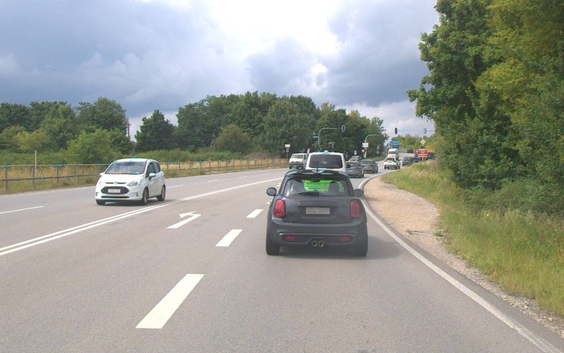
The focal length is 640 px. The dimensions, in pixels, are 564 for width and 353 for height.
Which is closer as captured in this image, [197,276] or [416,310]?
[416,310]

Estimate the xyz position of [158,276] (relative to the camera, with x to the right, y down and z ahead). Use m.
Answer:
(-1.67, 1.29, 8.66)

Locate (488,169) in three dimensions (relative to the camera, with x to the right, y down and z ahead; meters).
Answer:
(7.42, -0.24, 22.76)

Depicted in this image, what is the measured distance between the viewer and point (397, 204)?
25984 mm

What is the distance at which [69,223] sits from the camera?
1582cm

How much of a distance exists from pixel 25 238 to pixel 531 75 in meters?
13.7

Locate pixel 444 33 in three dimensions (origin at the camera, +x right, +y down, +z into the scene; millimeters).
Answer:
(6445, -5386, 24998)

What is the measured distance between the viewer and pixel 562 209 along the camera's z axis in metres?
14.0

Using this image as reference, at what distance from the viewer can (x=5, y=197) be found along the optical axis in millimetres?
24875

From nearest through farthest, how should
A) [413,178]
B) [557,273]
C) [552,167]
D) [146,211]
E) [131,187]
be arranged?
[557,273]
[552,167]
[146,211]
[131,187]
[413,178]

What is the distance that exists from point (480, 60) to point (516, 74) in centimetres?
585

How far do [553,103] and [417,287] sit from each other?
21.3ft

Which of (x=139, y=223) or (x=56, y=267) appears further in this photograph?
(x=139, y=223)

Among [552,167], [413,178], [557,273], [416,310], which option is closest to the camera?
[416,310]

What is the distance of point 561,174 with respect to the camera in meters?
12.8

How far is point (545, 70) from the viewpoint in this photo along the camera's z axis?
14.5 m

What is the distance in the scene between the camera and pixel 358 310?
675 centimetres

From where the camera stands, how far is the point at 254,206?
22162 mm

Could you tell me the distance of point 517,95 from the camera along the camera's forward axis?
17757 millimetres

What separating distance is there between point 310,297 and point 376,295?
76 cm

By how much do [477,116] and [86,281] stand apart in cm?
1933

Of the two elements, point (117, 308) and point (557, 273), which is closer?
point (117, 308)

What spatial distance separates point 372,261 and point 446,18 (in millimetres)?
17726
